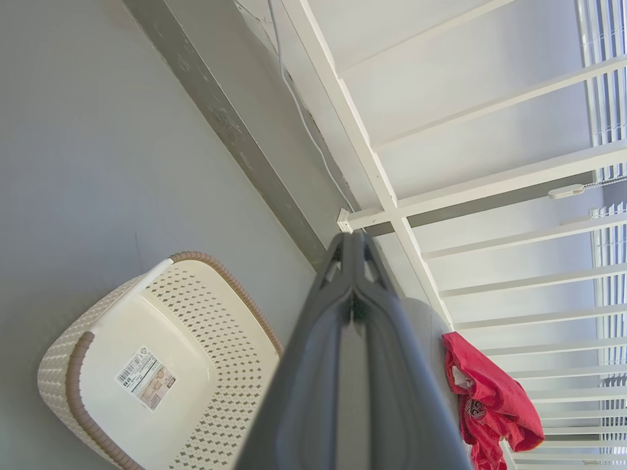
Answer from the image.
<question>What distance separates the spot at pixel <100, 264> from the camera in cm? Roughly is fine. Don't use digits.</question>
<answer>Forty-six centimetres.</answer>
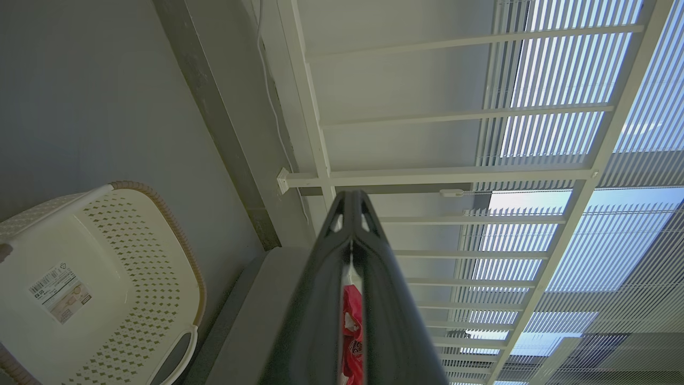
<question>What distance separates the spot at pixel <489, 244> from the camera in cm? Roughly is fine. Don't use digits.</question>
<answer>One hundred six centimetres.</answer>
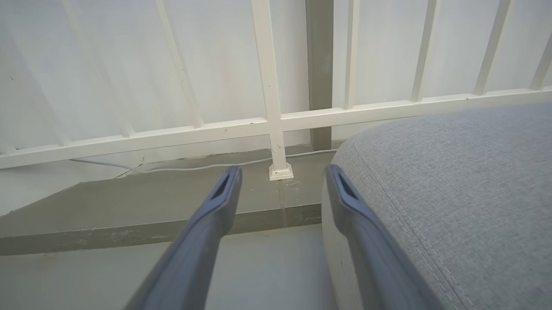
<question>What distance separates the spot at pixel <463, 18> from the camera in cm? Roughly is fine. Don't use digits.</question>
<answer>Sixty-nine centimetres.</answer>
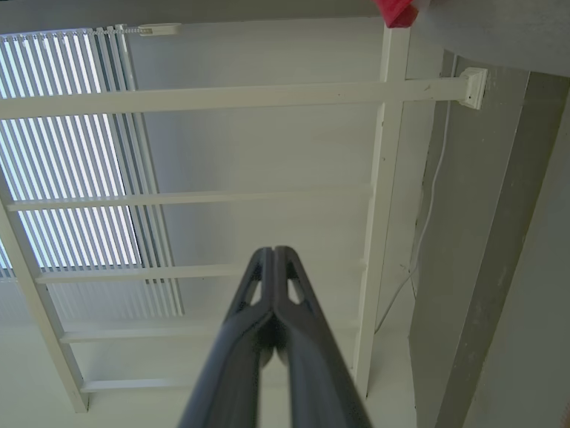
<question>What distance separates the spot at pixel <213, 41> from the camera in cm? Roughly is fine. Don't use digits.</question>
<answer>Sixty-nine centimetres.</answer>
